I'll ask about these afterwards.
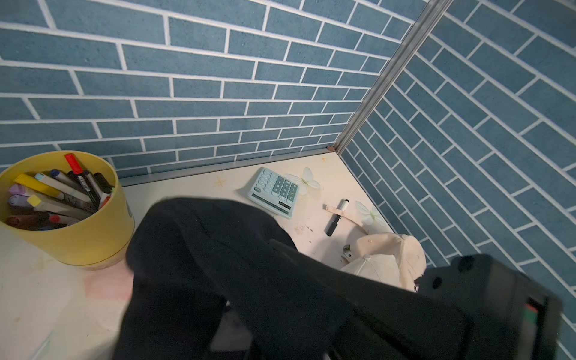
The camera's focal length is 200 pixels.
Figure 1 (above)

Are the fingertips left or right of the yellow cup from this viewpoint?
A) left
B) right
B
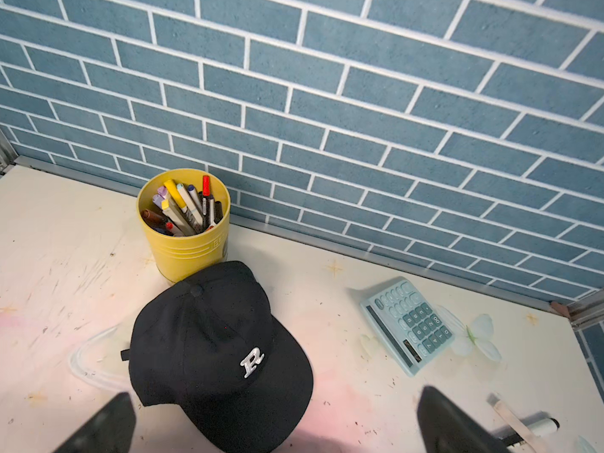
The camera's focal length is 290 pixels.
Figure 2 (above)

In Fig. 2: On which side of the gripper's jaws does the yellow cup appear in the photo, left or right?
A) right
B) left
B
